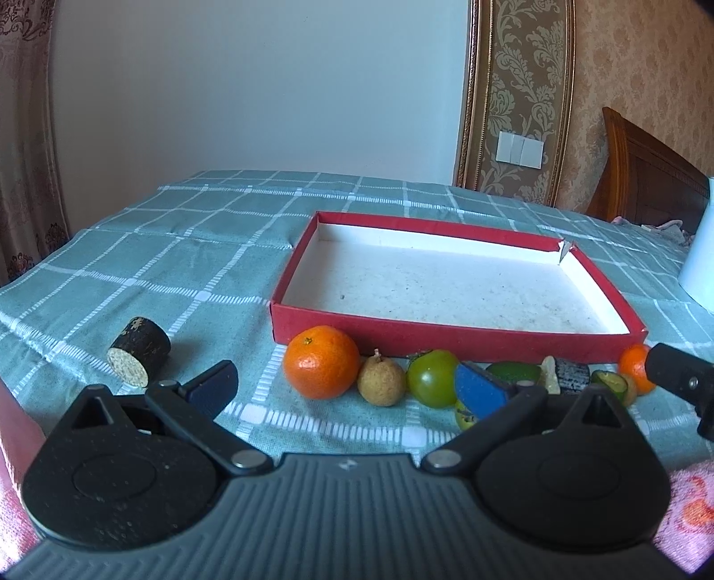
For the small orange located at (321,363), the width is 4.0 cm.
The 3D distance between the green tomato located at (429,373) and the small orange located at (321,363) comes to 5.8 cm.
